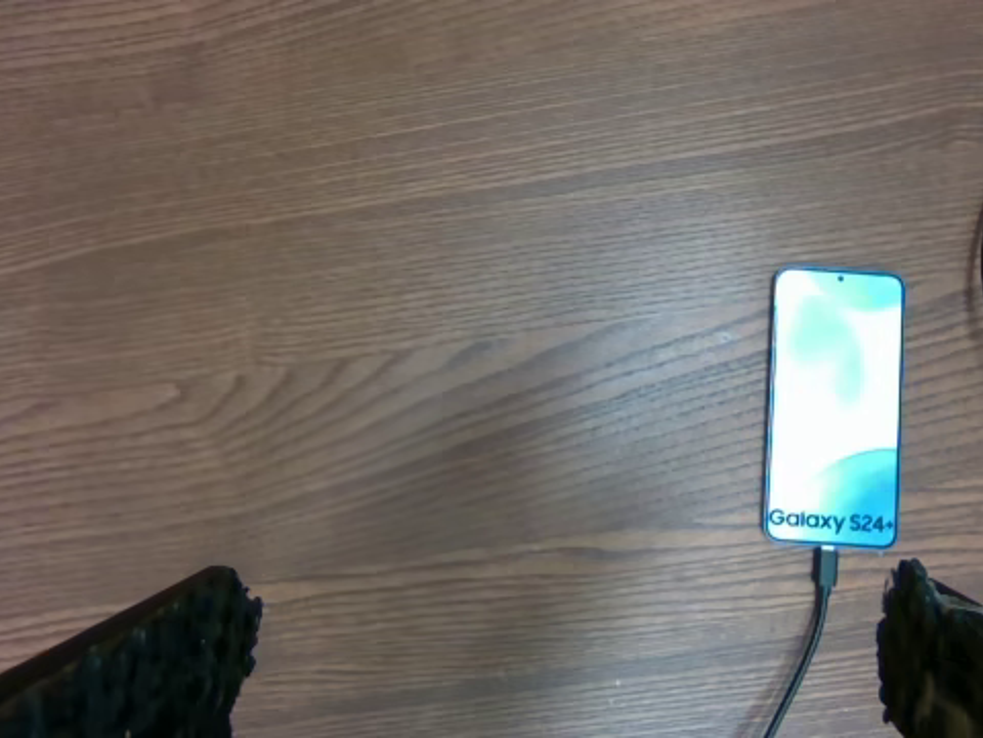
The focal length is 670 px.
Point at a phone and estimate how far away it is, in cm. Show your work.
Position in the image: (840, 306)
Edges: (830, 543), (840, 268)
Span in pixels = √((840 − 830)² + (543 − 268)²) = 275 px
Real span ≈ 15.8 cm
Depth = focal length × real span / span in pixels = 670 × 15.8 / 275 = 38.5 cm
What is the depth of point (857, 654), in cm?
37.7
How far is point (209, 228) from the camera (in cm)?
40.2
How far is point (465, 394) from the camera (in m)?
0.391
